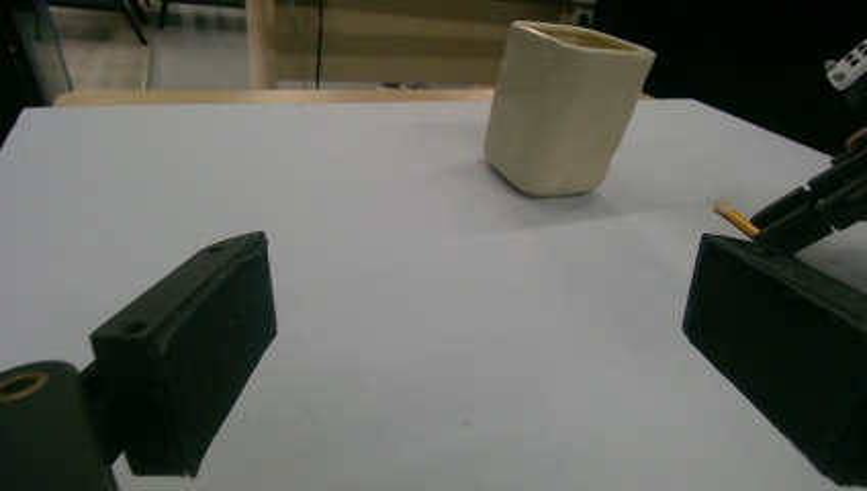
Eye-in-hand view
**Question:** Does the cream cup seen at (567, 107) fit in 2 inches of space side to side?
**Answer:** no

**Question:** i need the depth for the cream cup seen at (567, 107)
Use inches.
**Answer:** 11.3

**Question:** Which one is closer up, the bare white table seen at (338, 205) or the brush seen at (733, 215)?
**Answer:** bare white table

